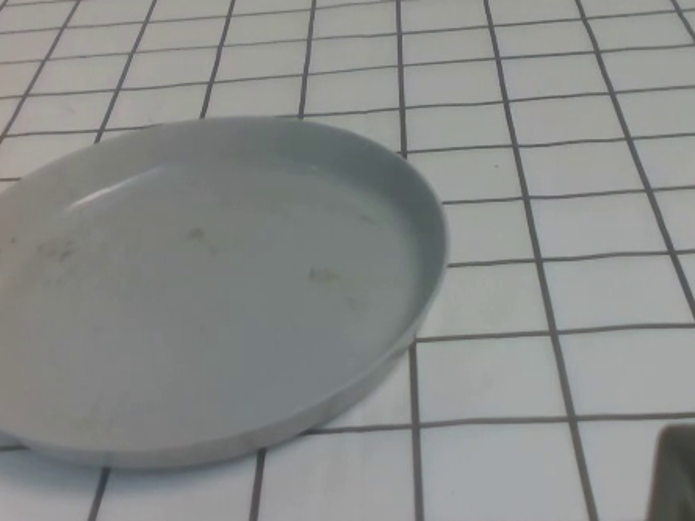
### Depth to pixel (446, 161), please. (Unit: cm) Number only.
39.1

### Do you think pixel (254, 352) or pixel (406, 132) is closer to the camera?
pixel (254, 352)

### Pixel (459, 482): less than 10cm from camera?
no

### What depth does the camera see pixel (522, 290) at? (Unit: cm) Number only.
32.5

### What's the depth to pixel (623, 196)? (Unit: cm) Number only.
36.3

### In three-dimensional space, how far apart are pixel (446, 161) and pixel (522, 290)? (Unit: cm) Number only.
8.5

